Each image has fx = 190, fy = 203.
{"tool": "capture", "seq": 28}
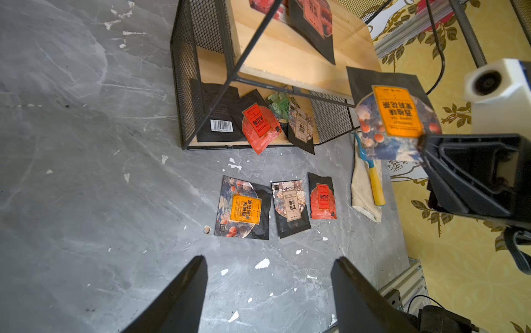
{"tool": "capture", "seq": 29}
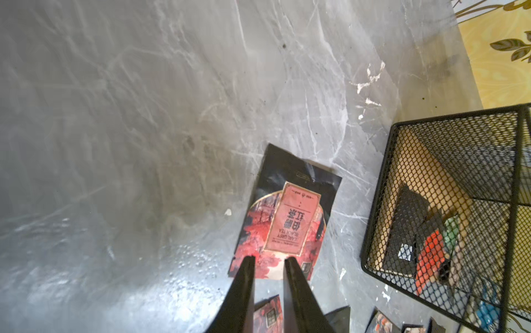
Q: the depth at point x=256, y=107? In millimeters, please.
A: Close to 129 millimeters.
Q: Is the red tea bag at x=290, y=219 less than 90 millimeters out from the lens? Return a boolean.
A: false
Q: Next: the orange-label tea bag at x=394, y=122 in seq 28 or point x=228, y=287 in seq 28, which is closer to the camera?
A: The orange-label tea bag at x=394, y=122 in seq 28.
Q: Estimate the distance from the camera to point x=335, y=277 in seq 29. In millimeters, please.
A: Estimated at 181 millimeters.
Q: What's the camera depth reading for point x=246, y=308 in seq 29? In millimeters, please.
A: Point x=246, y=308 in seq 29 sits about 64 millimeters away.
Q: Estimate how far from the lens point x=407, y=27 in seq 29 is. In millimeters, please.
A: 233 millimeters from the camera.
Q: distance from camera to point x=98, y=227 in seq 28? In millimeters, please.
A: About 192 millimeters from the camera.
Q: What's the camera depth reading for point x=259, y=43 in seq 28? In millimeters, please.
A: That's 150 millimeters.
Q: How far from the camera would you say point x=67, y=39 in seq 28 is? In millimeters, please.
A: Close to 212 millimeters.
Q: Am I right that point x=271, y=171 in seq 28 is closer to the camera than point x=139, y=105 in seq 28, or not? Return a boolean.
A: false
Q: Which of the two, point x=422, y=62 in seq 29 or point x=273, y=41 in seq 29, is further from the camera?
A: Point x=422, y=62 in seq 29 is farther.
